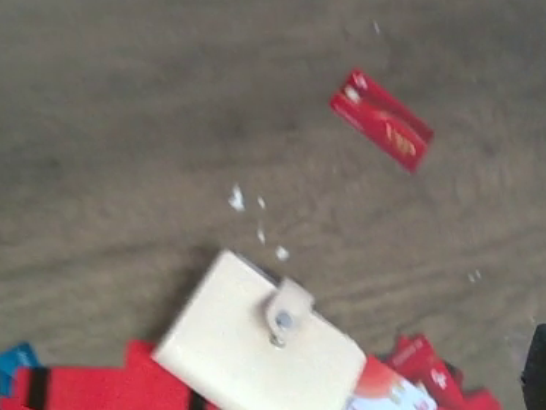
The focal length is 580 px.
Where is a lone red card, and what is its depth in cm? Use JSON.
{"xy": [382, 119], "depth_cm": 46.2}
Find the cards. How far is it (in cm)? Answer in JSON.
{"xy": [82, 404], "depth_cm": 28.8}
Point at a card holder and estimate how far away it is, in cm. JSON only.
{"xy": [259, 356], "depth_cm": 31.4}
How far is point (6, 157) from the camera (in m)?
0.33
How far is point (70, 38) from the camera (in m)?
0.39
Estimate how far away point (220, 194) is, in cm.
37.5
